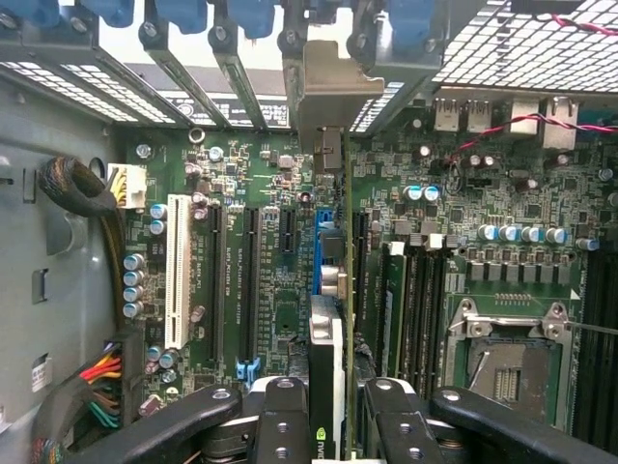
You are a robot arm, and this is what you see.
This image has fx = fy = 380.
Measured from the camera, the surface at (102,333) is 21.2 cm away.
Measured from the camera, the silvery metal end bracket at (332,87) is 11.4 cm away.
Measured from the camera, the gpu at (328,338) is 12.4 cm away.
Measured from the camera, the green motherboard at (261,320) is 22.6 cm away.
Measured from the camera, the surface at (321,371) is 12.1 cm away.
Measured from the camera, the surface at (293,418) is 8.9 cm away.
